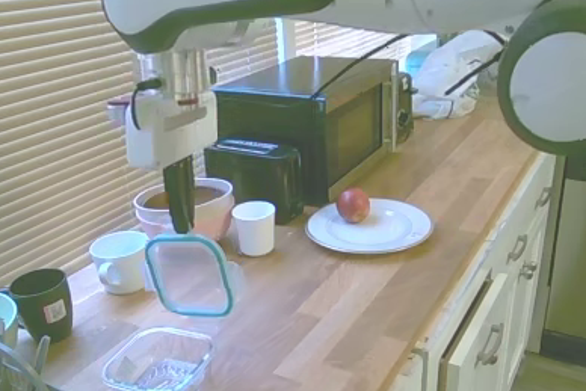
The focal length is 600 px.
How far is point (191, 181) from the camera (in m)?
0.773
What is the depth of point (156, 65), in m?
0.677
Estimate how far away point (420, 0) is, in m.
0.467
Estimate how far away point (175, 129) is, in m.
0.705
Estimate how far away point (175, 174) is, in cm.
74.2
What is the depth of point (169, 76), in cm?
68.1
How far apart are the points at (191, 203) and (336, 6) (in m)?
0.367
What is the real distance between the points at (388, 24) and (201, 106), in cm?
34.9
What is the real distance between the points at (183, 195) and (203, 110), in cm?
12.0
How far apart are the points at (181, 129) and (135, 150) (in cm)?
8.4
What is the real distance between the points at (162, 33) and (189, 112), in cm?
19.7
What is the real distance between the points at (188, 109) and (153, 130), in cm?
10.2
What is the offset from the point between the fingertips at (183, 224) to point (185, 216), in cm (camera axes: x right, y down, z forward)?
0.5, -0.9, -1.5
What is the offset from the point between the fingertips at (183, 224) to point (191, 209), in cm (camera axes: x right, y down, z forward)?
1.1, -2.0, -0.8
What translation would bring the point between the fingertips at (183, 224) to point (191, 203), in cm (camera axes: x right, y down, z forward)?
1.1, -2.7, -0.9
